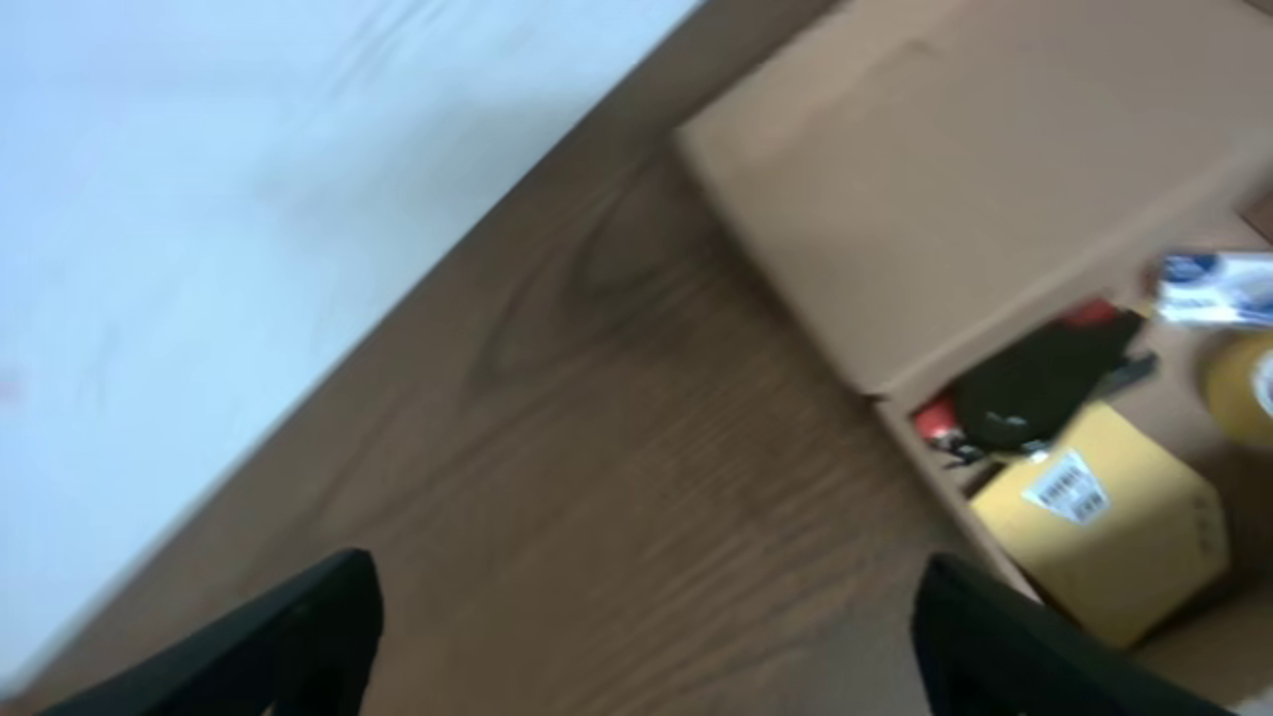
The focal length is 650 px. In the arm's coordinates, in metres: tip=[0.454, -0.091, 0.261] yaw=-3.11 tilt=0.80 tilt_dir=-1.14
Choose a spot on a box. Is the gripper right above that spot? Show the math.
Box: pixel (975, 150)
Spot straight below the gripper: (832, 551)
Gap right in the image ~ 0.078 m
Gap up in the image ~ 0.161 m
Image right, in the arm's axes = (cos(yaw), sin(yaw)) = (cos(-3.11), sin(-3.11)) = (-1.000, -0.032)
Image up, in the arm's axes = (-sin(yaw), cos(yaw)) = (0.032, -1.000)
Move = gap right * image right + gap up * image up = 0.078 * (-1.000, -0.032) + 0.161 * (0.032, -1.000) = (-0.073, -0.163) m
New position = tip + move = (0.454, -0.091) + (-0.073, -0.163) = (0.381, -0.254) m
Length of the move = sqrt((-0.073)**2 + (-0.163)**2) = 0.179 m
Lined up (within 0.02 m)? 0.179 >= 0.02, so no
